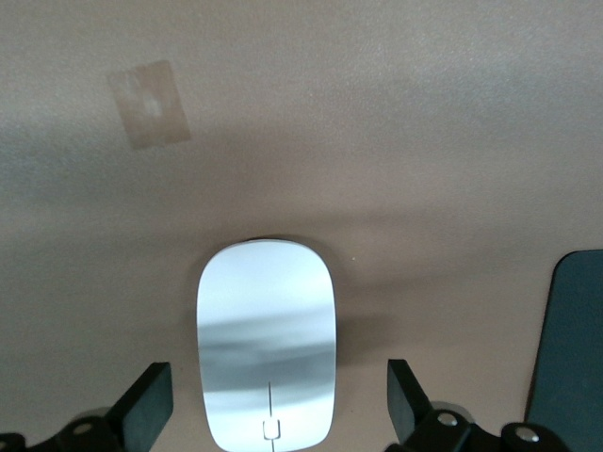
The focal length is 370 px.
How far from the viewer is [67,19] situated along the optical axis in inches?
5.03

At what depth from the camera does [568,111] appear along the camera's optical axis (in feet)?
0.513

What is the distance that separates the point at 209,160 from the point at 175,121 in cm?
1.9

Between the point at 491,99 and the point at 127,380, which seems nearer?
the point at 491,99

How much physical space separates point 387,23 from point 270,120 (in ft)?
0.190

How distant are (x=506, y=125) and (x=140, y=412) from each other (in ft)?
0.592

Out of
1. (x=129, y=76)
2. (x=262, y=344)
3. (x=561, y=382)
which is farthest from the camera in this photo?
(x=561, y=382)

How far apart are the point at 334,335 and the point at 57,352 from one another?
0.126 m

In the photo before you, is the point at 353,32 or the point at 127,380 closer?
the point at 353,32

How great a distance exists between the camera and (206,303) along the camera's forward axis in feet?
0.494

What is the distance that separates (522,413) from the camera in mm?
205

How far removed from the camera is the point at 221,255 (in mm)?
151

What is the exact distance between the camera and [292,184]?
153mm

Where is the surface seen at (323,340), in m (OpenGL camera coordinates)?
(0.008, -0.048, -0.159)

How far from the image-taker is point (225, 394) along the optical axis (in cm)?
16.1

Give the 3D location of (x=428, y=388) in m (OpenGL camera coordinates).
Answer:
(0.066, -0.084, -0.192)

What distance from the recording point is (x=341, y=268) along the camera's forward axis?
0.167 metres
